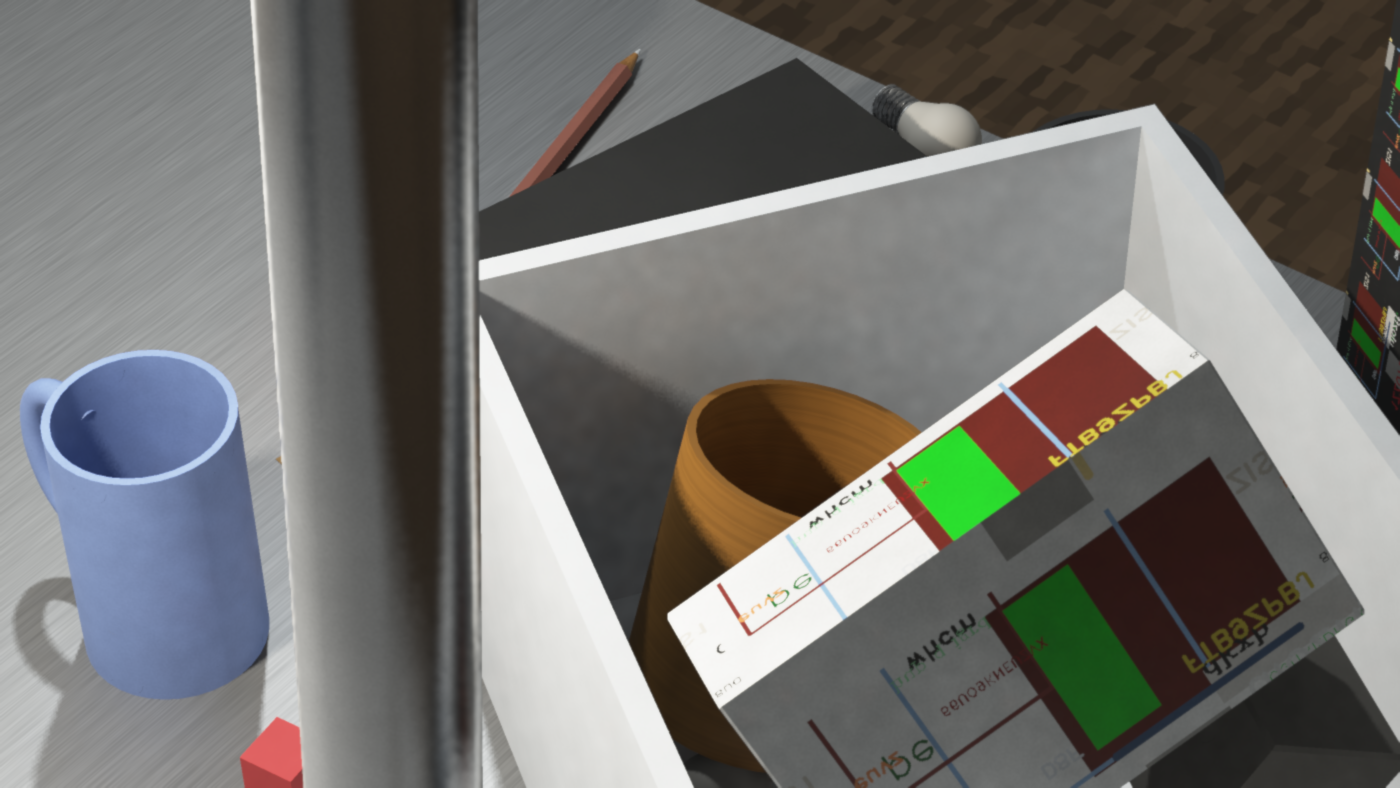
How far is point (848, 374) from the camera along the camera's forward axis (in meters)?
1.126

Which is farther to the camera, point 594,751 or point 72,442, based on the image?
point 72,442

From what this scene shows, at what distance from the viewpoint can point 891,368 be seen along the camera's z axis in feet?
3.713

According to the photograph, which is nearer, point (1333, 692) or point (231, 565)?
point (1333, 692)

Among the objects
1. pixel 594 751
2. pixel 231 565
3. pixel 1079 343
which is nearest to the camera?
pixel 1079 343

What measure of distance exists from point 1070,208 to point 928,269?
0.178ft

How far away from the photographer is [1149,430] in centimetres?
84.7

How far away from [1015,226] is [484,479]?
21.1 cm

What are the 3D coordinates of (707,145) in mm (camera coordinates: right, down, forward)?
(3, -100, 1285)

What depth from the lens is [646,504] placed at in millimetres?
1135

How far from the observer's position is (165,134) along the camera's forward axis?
1.369m

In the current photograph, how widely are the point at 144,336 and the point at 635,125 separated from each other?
0.236 meters

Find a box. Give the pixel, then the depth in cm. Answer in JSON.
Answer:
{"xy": [1027, 583], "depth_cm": 85.4}

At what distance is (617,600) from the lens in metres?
1.163

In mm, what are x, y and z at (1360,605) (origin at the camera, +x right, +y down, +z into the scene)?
(183, 59, 883)

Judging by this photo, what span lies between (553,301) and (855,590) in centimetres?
23.7

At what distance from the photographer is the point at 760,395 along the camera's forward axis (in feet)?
3.543

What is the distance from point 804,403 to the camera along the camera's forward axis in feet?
3.565

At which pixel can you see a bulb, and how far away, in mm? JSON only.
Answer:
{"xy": [926, 122], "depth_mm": 1325}
